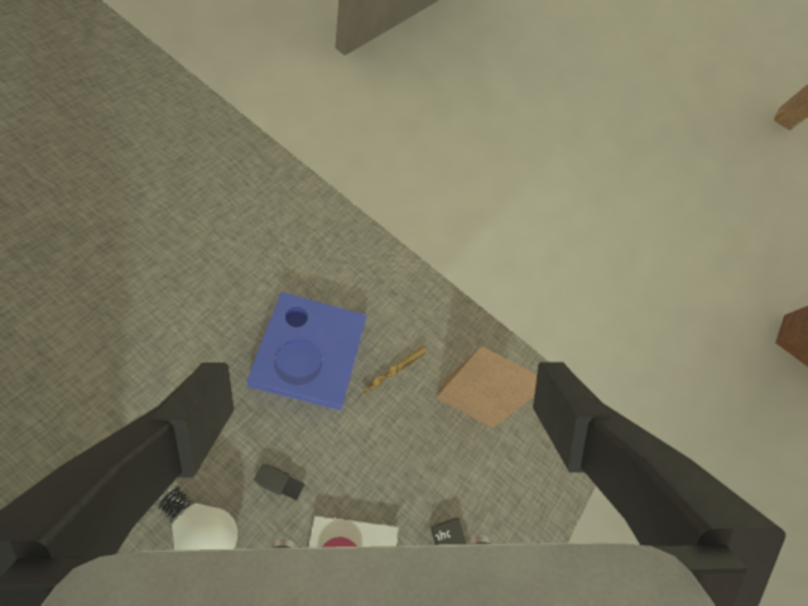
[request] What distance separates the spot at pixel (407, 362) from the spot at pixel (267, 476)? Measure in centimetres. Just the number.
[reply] 13.4
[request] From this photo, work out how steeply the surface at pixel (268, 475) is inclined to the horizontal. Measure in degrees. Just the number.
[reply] 3
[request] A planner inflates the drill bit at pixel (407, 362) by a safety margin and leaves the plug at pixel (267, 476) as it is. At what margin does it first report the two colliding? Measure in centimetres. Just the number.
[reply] 7.8
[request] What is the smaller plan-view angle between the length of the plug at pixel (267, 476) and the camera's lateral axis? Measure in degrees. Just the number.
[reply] 23
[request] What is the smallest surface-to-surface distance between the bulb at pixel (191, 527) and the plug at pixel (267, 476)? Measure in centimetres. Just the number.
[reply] 2.5
